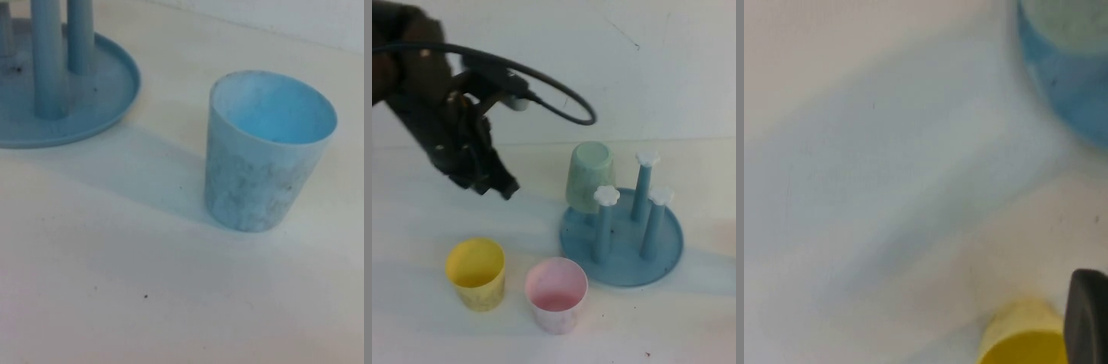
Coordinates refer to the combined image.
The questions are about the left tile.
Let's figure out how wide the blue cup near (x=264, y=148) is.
In reality, the blue cup near (x=264, y=148) is 6.9 cm wide.
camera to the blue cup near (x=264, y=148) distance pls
The blue cup near (x=264, y=148) appears at a camera distance of 26.3 cm.
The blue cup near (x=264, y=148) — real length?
The length of the blue cup near (x=264, y=148) is about 10.6 cm.
